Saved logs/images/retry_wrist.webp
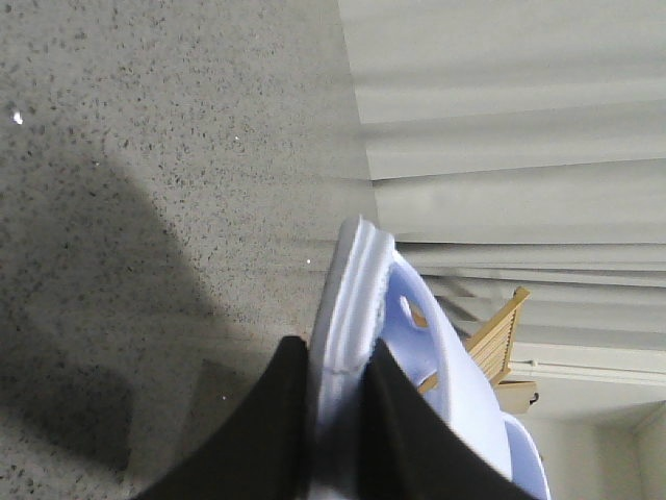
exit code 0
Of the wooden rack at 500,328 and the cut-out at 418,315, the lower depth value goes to the cut-out.
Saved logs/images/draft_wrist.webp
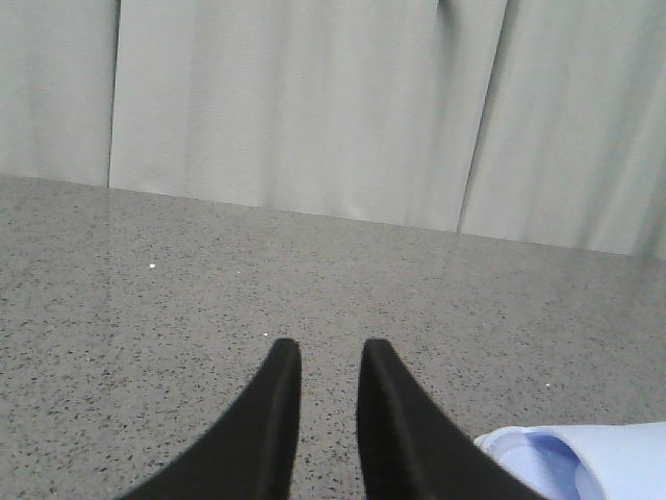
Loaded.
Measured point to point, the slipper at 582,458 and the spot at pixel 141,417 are 22 cm apart.
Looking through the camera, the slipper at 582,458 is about 23 cm away.
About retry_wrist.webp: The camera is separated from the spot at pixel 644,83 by 62 cm.
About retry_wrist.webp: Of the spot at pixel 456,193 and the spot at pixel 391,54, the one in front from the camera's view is the spot at pixel 391,54.
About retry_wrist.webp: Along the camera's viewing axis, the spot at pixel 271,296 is 39 cm out.
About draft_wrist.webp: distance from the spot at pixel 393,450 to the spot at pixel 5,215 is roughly 51 cm
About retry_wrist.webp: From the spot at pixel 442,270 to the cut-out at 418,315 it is 95 cm.
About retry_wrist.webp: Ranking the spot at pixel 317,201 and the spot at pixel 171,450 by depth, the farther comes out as the spot at pixel 317,201.
